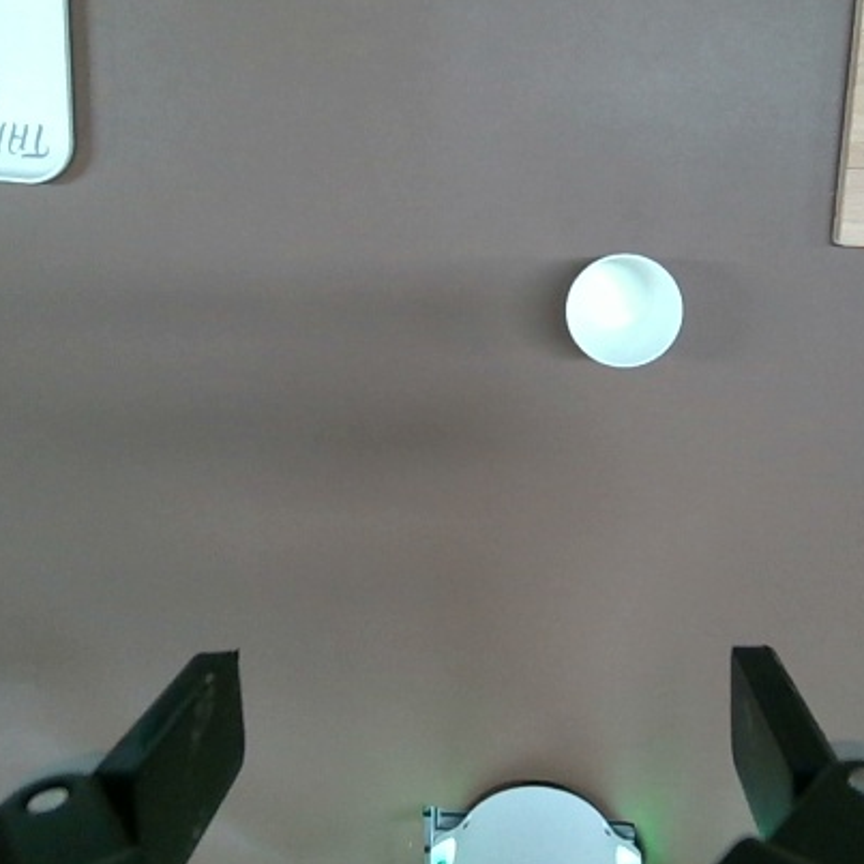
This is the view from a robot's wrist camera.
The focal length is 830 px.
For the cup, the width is 7.7 cm.
